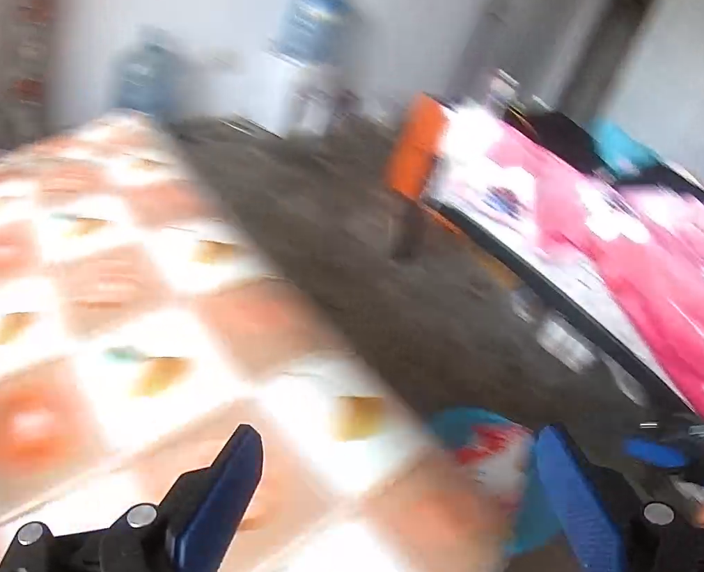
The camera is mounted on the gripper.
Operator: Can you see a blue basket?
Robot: yep
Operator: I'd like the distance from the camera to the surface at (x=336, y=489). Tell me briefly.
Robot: 23.6 centimeters, roughly.
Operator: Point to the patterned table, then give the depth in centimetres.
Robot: (x=73, y=323), 28.0 centimeters
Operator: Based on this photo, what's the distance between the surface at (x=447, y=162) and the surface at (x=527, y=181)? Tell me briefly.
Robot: 25.0 centimeters
